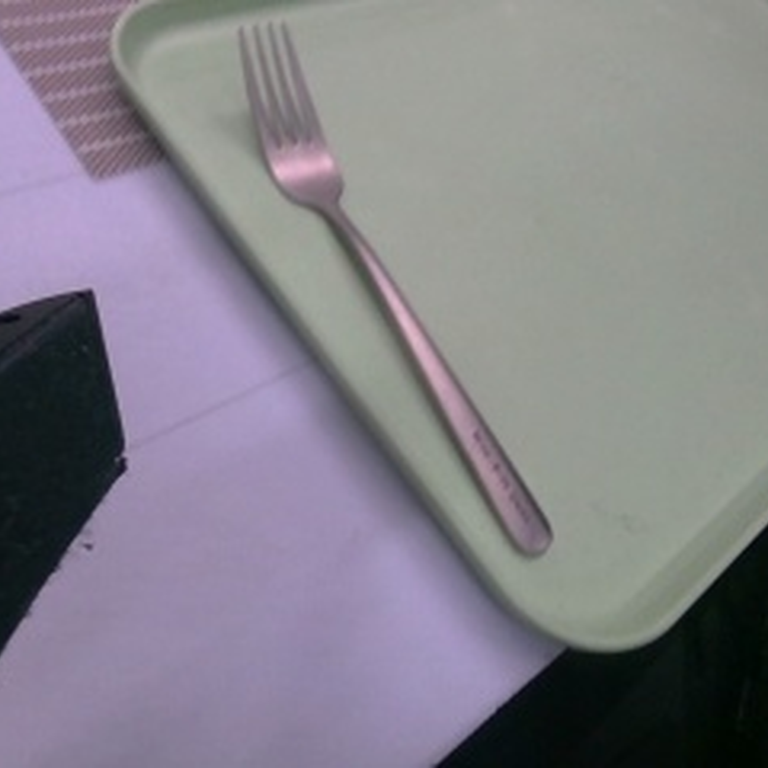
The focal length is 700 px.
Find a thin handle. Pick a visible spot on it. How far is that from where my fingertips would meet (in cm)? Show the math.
Where the fingertips would meet: pixel (443, 354), depth: about 10.8 cm
Thin handle: pixel (513, 504), depth: about 20.0 cm
Ahead = object depth - fingertip depth = 20.0 - 10.8 = 9.2 cm
Right of the fingertips: about 2.4 cm
Down from the fingertips: about 3.9 cm
Total distance = sqrt(ahead^2 + right^2 + down^2) = sqrt(9.2^2 + 2.4^2 + 3.9^2) = 10.3 cm
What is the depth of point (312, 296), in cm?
21.6
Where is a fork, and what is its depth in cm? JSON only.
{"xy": [302, 164], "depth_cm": 24.0}
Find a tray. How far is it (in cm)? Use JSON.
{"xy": [644, 171], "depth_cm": 29.3}
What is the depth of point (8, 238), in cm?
20.0
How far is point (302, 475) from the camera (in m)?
0.19
